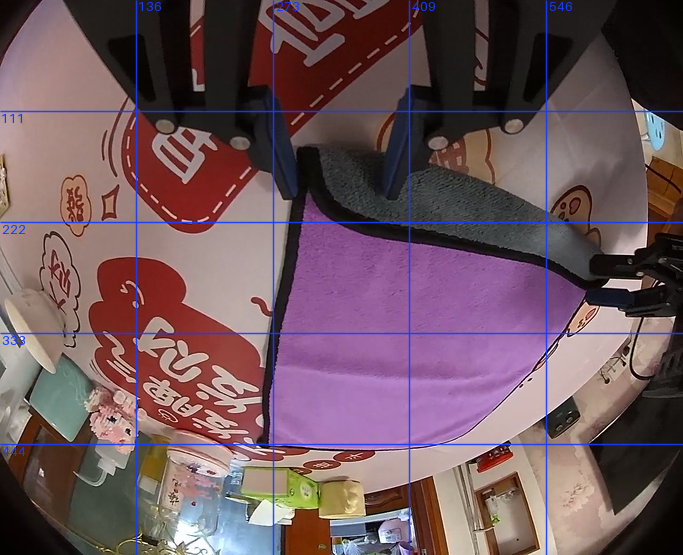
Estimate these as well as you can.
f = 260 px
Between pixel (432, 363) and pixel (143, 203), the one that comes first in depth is pixel (143, 203).
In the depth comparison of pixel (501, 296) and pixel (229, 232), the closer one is pixel (229, 232).
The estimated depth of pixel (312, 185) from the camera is twelve centimetres.
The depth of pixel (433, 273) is sixteen centimetres.
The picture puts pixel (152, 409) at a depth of twenty-six centimetres.
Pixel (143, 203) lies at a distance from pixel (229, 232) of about seven centimetres.
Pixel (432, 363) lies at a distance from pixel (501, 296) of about eight centimetres.
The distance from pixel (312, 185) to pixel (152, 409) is thirty-nine centimetres.
